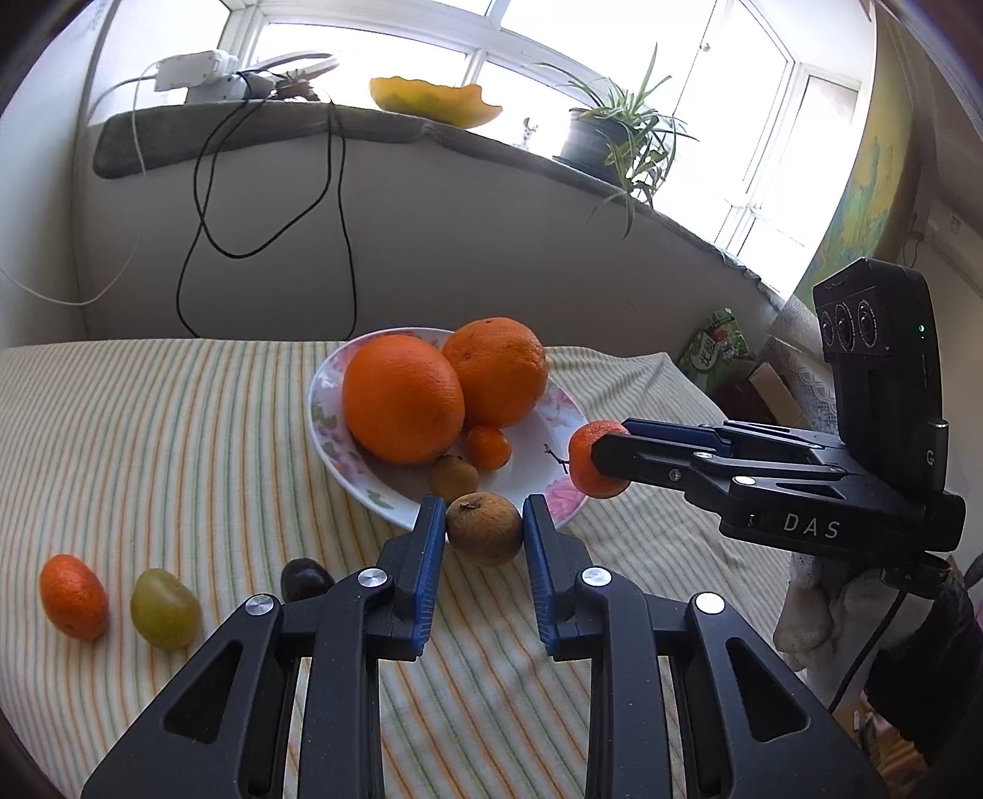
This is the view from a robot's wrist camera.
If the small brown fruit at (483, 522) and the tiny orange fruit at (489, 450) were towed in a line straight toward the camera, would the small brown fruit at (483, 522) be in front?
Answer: yes
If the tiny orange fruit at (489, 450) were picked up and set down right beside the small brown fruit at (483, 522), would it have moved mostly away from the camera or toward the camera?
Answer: toward the camera
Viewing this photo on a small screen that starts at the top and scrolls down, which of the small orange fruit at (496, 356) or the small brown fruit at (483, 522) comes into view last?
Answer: the small brown fruit
